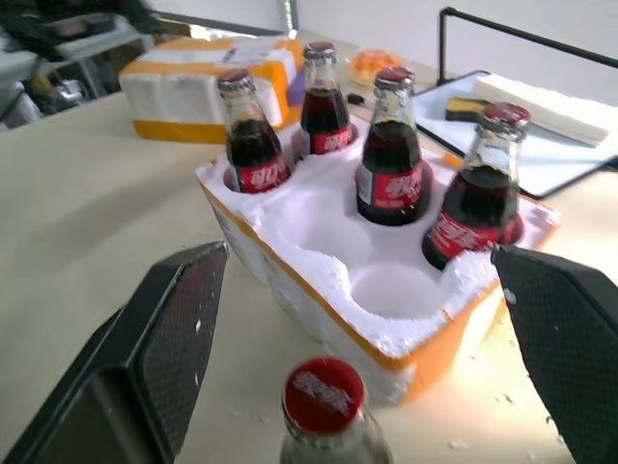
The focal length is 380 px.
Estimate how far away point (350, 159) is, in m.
0.325
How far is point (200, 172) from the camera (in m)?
0.333
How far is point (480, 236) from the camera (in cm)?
23.4
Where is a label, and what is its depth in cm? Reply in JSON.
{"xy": [382, 190], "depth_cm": 28.7}
